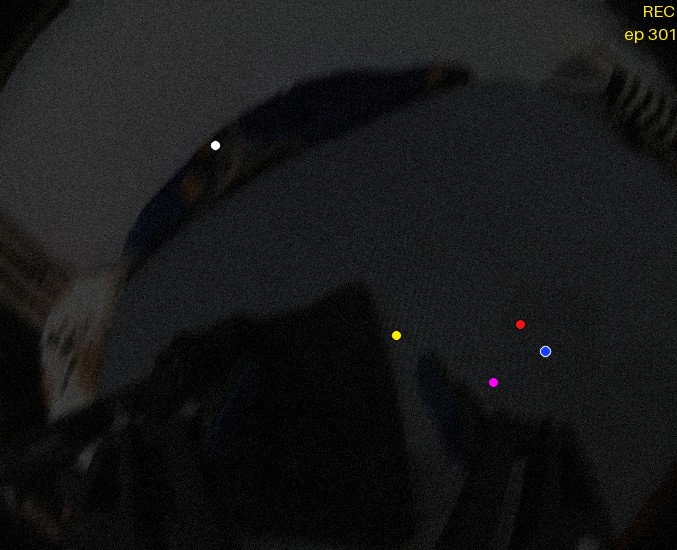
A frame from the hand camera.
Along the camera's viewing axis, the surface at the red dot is sixteen centimetres out.
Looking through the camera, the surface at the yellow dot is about twenty centimetres away.
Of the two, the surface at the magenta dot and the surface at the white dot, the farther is the surface at the white dot.
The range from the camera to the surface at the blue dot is fourteen centimetres.
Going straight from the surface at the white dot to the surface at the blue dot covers sixty-one centimetres.
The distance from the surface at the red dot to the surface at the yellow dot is ten centimetres.
